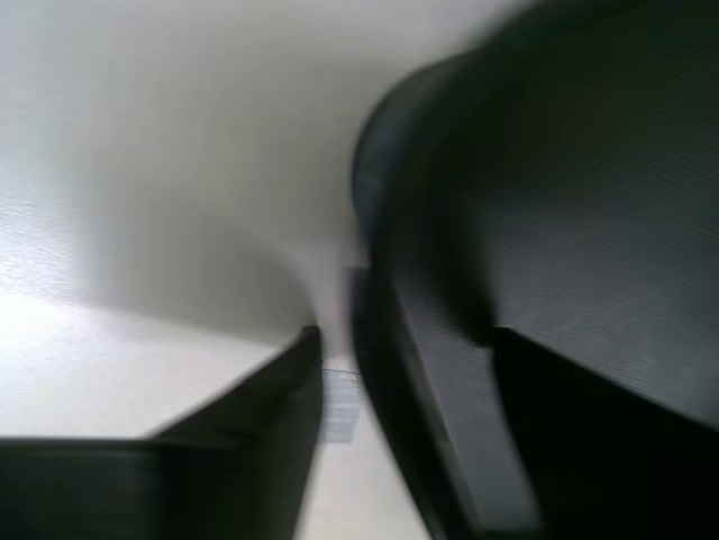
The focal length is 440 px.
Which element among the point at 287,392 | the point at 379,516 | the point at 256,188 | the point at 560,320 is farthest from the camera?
the point at 379,516

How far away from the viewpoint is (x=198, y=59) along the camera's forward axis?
3.18 inches

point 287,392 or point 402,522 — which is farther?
point 402,522

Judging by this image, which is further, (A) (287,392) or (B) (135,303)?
(B) (135,303)

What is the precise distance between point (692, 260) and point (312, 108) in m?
0.10

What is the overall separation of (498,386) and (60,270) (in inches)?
3.90

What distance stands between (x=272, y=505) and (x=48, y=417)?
3.00 inches

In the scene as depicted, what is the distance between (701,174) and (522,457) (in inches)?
3.17

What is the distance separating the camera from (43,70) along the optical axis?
0.08 metres

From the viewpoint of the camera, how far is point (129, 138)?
3.31 inches

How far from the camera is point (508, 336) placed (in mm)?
98

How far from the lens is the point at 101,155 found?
84 mm

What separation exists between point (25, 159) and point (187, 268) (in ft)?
0.12

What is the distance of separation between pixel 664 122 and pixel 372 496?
127 millimetres

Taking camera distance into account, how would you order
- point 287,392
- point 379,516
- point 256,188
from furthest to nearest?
point 379,516
point 256,188
point 287,392

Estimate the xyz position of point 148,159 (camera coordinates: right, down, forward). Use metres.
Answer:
(-0.043, -0.023, 0.086)

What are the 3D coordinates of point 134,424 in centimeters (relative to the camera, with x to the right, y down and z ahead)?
(-6.0, 3.8, 11.1)

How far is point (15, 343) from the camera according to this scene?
3.82 inches

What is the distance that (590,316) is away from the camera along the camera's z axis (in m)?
0.12

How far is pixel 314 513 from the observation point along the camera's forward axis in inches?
5.23

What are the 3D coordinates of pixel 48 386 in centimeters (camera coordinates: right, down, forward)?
(-7.5, 2.6, 10.3)

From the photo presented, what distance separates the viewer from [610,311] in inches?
4.64

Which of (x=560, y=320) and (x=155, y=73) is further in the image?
(x=560, y=320)
